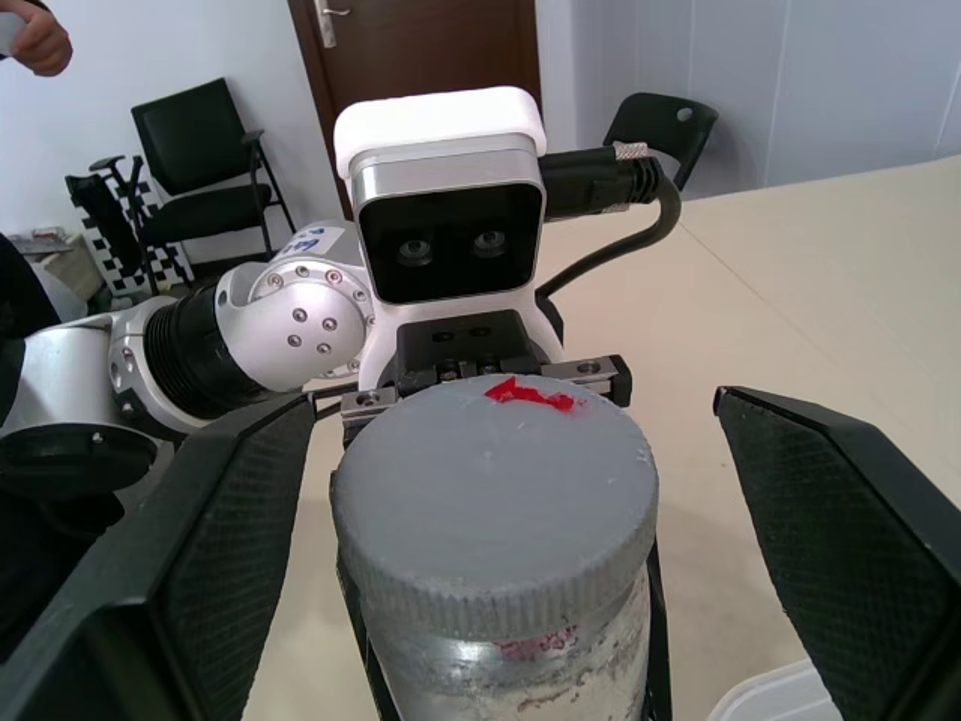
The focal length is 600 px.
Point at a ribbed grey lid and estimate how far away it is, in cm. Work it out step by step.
Location: (491, 518)
Edge pixels: (334, 507), (655, 507)
Size in pixels = 655 − 334 = 321 px
Physical size ≈ 4.5 cm
Distance = focal length × physical size / size in pixels = 600 × 4.5 / 321 = 8.4 cm
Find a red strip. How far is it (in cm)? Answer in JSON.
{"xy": [505, 391], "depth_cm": 9.9}
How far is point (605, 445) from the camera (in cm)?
8.9
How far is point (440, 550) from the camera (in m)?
0.076
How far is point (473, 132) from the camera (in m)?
0.130
